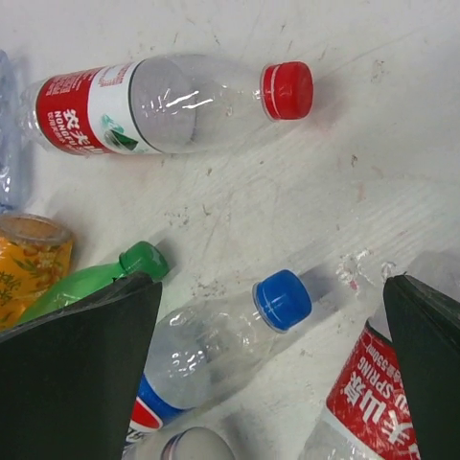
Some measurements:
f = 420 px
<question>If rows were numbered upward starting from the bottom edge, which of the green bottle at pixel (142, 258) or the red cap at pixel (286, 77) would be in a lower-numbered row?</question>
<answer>the green bottle</answer>
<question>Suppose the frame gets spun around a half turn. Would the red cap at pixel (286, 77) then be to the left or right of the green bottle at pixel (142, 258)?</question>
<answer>left</answer>
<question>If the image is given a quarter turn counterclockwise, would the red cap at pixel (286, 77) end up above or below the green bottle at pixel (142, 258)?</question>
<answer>above</answer>
